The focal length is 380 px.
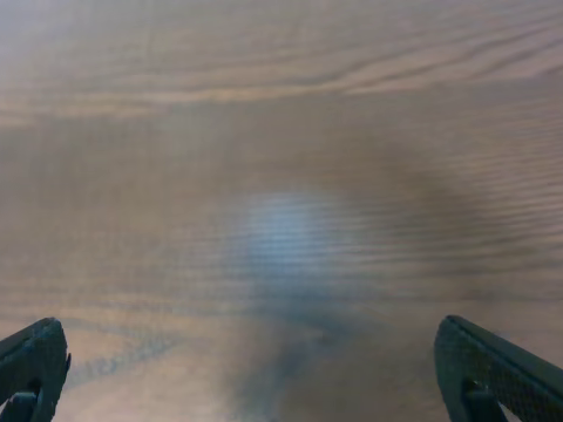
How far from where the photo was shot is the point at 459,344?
0.09 metres

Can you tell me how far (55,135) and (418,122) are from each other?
0.27m

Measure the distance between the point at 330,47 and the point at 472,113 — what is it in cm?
12.4

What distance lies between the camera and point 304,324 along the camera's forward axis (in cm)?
19.9

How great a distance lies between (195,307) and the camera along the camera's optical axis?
0.21 meters

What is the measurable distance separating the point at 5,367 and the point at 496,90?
31.7cm

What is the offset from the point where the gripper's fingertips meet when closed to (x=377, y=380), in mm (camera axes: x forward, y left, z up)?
(89, -54, -45)

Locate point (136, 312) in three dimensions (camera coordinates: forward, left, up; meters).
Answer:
(0.207, 0.081, -0.057)

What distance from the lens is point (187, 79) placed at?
1.026ft

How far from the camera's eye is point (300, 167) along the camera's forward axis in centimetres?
25.6

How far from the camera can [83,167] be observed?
0.877ft

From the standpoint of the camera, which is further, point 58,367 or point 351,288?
point 351,288

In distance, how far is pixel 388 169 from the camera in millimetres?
250

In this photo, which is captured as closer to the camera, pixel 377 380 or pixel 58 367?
pixel 58 367

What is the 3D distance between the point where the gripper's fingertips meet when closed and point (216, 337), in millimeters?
111

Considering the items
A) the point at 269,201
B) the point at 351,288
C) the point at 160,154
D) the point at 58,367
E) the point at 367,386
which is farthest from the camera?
the point at 160,154

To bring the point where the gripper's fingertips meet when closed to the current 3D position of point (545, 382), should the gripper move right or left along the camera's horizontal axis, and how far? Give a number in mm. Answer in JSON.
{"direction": "right", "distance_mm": 54}

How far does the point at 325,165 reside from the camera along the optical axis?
255 millimetres

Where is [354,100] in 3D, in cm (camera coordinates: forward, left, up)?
(28.6, -5.3, 8.2)

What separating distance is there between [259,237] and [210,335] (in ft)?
0.21

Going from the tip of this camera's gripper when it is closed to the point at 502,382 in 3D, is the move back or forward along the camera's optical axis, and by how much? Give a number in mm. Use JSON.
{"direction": "back", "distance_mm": 22}

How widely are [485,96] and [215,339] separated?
0.24 meters

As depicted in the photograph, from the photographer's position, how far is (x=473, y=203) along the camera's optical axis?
0.766 feet

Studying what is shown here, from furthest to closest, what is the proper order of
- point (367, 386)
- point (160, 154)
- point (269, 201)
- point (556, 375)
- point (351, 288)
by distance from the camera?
point (160, 154) > point (269, 201) > point (351, 288) > point (367, 386) > point (556, 375)

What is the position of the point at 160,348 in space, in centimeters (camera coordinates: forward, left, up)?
(19.5, 6.4, -7.3)

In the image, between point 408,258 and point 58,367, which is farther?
point 408,258

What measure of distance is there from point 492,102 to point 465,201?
8.9 centimetres
